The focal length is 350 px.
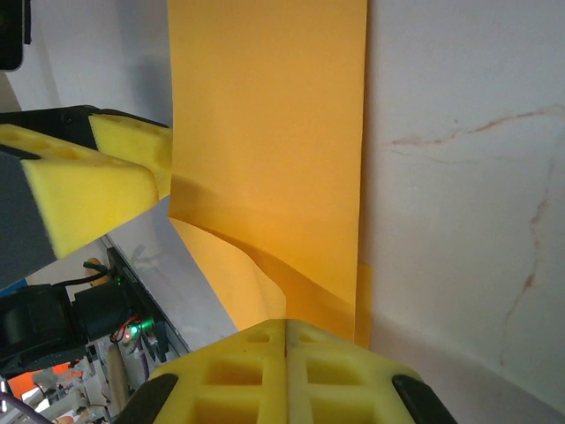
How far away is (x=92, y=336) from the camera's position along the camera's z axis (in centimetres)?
39.7

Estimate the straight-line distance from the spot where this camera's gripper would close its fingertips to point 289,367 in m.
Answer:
0.03

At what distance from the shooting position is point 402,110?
0.286ft

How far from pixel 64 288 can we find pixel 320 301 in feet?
1.26

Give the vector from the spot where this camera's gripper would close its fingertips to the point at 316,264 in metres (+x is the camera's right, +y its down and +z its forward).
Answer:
(0.011, -0.015, 0.030)

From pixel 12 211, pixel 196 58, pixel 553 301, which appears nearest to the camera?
pixel 553 301

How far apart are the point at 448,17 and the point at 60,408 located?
1.51 m

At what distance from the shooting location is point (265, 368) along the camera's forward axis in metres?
0.07

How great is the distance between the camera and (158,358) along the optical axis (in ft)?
1.34

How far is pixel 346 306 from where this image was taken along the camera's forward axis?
118mm

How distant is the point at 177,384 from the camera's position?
6.1 centimetres

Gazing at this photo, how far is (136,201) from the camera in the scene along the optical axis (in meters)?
0.13

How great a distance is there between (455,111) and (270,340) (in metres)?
0.07

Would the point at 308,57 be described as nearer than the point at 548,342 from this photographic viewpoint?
No

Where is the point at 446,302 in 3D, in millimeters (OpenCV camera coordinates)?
(44, 24, 91)

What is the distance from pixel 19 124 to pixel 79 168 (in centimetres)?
7.4

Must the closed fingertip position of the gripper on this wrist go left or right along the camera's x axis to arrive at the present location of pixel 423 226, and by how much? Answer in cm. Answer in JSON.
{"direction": "right", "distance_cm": 3.6}

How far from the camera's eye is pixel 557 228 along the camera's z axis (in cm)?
6.7

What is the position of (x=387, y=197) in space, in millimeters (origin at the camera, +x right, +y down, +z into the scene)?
(30, -4, 98)

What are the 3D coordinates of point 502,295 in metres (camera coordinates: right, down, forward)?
(0.051, 0.019, 0.079)

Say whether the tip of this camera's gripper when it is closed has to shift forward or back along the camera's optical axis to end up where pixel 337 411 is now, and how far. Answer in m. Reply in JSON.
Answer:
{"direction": "back", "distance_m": 0.034}

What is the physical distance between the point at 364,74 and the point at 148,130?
123mm

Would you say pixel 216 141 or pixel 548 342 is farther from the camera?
pixel 216 141

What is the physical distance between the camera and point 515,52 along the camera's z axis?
6.5 centimetres

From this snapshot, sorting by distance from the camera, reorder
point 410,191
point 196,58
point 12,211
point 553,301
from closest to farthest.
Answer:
point 553,301, point 410,191, point 12,211, point 196,58

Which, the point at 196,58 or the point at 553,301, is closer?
the point at 553,301

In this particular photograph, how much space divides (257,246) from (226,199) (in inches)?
1.02
